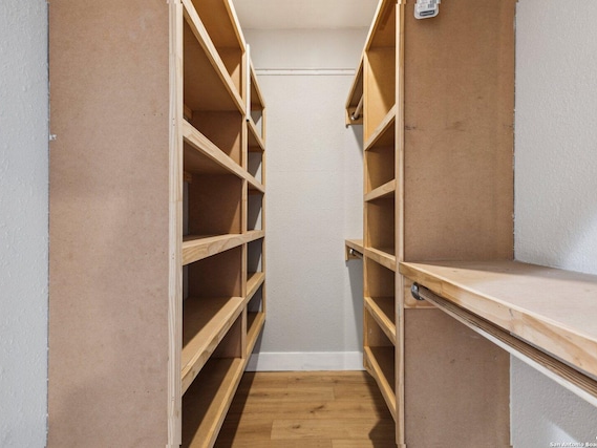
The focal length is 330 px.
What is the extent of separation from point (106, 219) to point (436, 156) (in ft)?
3.08

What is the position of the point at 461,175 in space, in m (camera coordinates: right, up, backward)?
(0.51, 0.15, -1.02)

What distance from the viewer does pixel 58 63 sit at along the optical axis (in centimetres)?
78

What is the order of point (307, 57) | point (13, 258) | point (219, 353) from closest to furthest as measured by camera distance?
point (13, 258)
point (219, 353)
point (307, 57)

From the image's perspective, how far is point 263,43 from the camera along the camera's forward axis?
7.32 ft

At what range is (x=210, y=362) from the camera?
1563 millimetres

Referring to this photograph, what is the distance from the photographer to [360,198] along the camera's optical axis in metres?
2.24

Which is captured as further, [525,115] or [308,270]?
[308,270]

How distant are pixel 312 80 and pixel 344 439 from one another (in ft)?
6.88

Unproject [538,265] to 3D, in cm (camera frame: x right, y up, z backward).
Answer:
(66, -12, -89)

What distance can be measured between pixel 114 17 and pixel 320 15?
167 centimetres

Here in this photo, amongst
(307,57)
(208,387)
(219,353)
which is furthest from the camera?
(307,57)

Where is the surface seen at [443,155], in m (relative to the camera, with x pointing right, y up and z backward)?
(0.46, 0.21, -1.02)

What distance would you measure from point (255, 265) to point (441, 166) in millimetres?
1504

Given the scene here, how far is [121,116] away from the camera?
0.77 m

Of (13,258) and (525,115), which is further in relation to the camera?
(525,115)

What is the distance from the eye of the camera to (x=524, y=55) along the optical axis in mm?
970

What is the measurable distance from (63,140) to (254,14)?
1.75m

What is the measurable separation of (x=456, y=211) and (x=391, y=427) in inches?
45.1

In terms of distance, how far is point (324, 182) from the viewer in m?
2.24

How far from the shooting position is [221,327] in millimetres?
1143

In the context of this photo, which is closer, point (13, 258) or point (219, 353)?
point (13, 258)

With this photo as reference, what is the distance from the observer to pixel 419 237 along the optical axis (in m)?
1.03
